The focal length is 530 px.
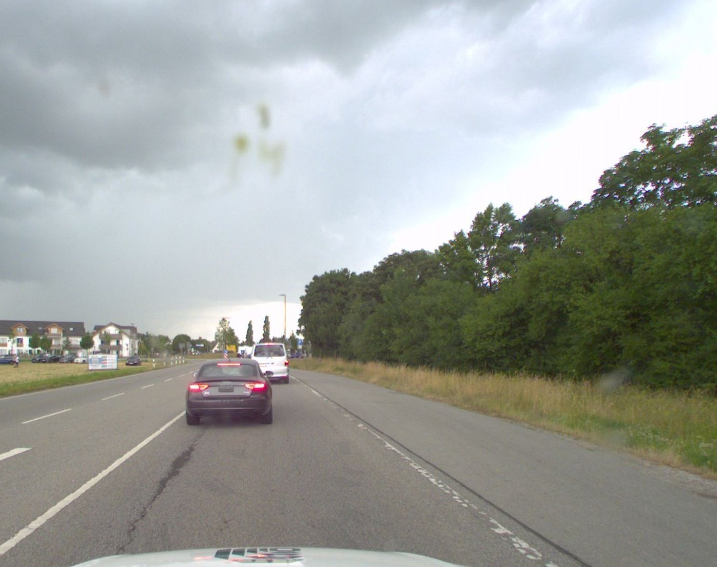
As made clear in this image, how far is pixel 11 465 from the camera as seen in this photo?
20.5 feet

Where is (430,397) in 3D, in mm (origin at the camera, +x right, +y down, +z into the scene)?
(2421, 4114, 19593)

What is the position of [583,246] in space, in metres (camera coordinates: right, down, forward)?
(7.19, -1.06, 19.81)

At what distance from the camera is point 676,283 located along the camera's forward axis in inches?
633

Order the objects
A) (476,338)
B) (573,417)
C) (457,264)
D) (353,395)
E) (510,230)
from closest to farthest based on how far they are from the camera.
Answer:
1. (573,417)
2. (353,395)
3. (476,338)
4. (457,264)
5. (510,230)

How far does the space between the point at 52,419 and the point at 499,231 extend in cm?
3874

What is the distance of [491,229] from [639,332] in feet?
83.6

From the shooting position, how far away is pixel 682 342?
18.7 metres

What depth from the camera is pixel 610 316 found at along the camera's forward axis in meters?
18.6

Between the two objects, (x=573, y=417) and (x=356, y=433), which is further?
(x=573, y=417)

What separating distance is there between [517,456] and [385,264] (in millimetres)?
54100

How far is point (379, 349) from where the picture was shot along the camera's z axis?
39531 millimetres

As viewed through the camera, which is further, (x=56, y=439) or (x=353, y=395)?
(x=353, y=395)

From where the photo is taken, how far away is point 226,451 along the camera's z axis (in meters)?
7.63

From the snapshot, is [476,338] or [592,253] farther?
[476,338]

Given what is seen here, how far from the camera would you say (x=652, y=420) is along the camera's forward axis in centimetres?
1260

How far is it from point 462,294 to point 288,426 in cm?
2135

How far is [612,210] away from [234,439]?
18.5 meters

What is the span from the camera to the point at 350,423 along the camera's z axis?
36.1 ft

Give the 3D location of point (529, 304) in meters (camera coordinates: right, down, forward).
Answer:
(7.13, 1.06, 25.03)

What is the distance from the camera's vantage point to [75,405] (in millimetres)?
14283

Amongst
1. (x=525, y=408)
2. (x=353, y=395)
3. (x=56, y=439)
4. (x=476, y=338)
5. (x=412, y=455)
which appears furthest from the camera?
(x=476, y=338)

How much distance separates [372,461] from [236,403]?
3.66 metres
